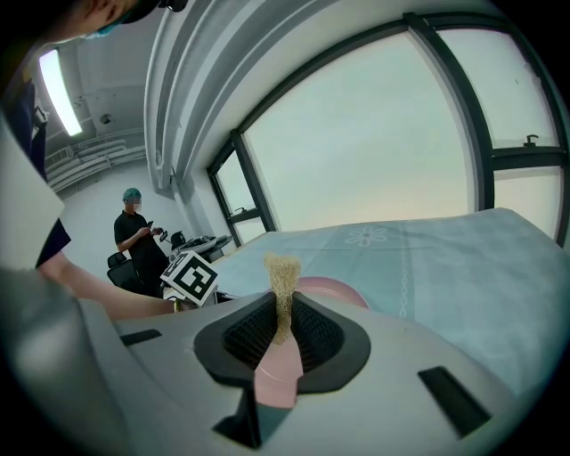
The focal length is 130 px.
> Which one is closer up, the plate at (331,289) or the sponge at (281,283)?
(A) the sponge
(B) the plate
A
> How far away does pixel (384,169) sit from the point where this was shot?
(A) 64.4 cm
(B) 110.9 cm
A
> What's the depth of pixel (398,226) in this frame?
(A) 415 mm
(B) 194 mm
A
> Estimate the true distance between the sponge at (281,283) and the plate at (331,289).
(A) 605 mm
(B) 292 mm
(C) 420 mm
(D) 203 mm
D
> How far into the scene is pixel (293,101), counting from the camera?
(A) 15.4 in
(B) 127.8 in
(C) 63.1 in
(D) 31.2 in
D
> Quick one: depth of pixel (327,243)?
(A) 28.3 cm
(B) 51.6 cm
B
